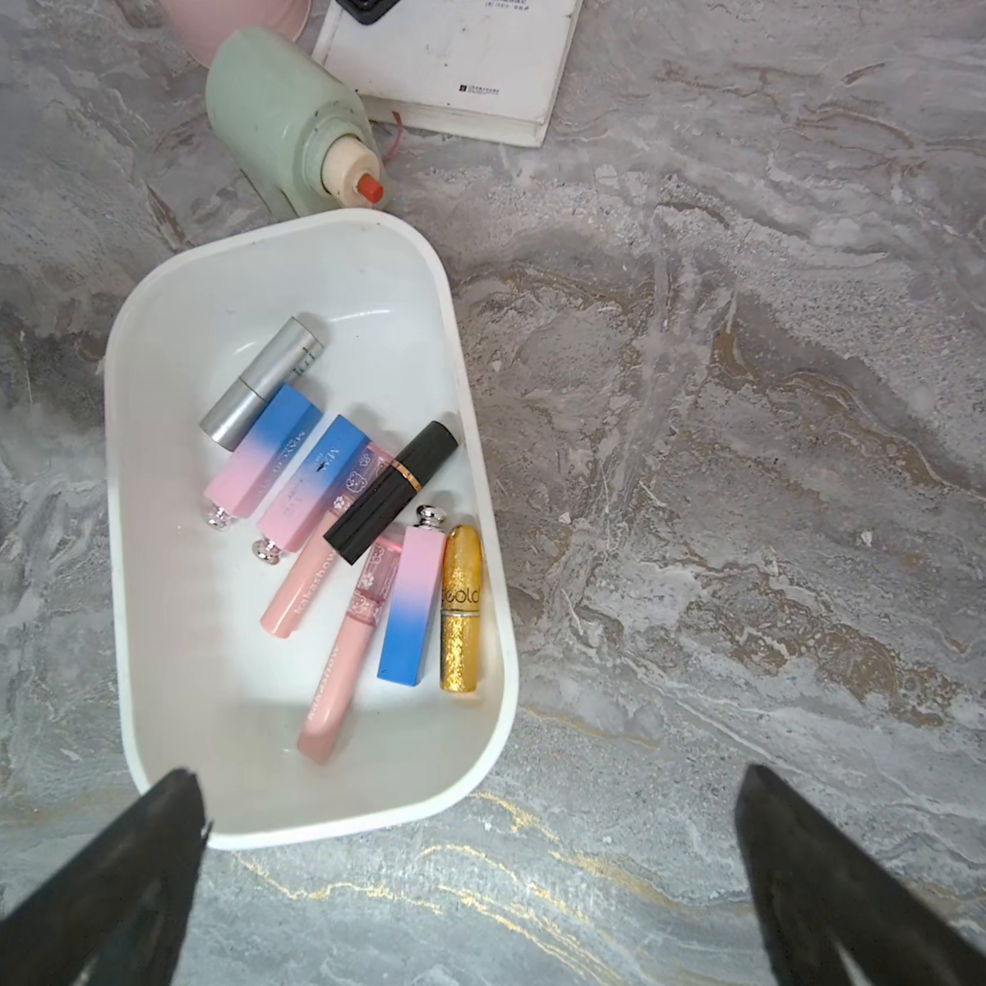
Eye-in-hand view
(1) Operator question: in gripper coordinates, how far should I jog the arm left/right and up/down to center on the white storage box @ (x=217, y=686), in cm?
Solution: Left 13.3 centimetres, down 12.1 centimetres
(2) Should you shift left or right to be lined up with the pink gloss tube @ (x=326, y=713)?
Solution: Left
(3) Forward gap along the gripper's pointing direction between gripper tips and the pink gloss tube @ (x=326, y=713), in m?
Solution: 0.133 metres
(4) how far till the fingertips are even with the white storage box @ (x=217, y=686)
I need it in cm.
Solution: 14.5 centimetres
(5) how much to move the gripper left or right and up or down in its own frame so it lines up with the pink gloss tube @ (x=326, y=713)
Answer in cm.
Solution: Left 7.5 centimetres, down 12.6 centimetres
